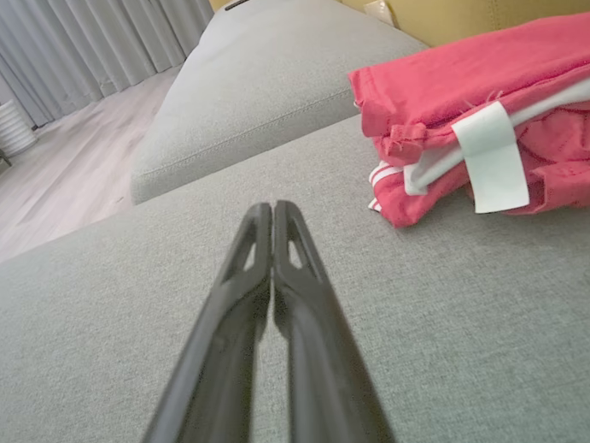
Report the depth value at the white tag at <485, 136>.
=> 21.2 cm
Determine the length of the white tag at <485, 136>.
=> 5.1 cm
